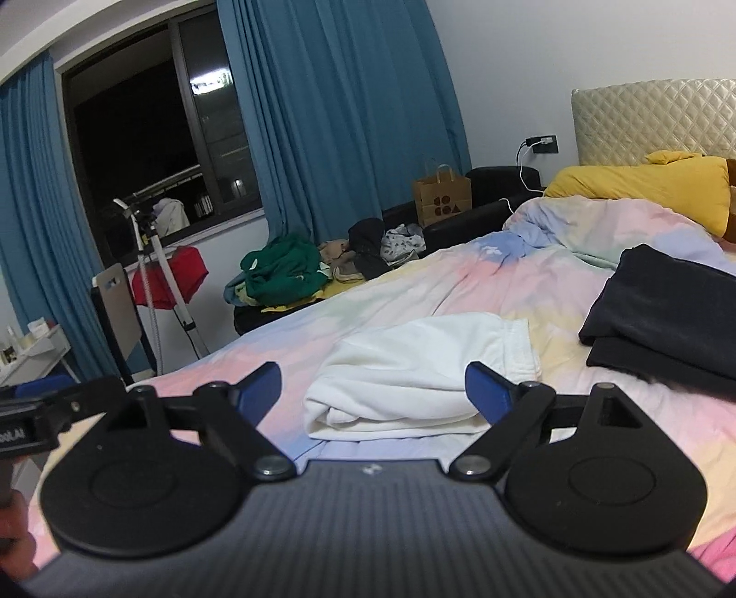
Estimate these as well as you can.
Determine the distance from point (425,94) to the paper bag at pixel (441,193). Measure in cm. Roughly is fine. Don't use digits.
Sixty-seven centimetres.
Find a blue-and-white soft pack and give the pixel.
Not visible.
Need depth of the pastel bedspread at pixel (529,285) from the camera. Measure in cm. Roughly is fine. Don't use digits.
Seventy centimetres.
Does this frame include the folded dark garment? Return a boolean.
True
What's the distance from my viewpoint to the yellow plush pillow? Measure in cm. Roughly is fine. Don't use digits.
Seventy-four centimetres.
